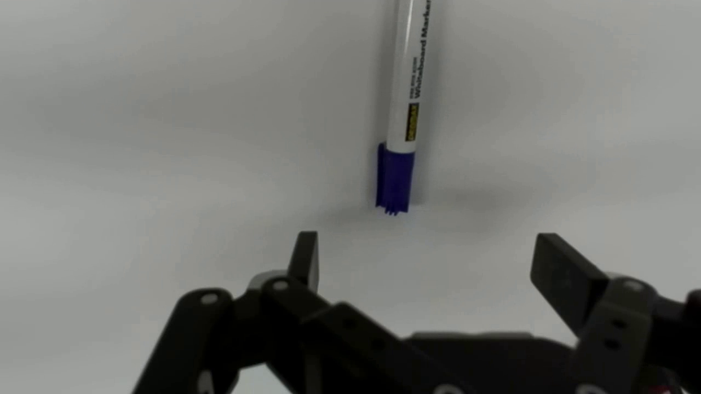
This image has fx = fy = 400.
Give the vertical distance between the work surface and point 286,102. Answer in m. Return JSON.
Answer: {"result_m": 0.000}
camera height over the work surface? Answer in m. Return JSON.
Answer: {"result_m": 0.210}
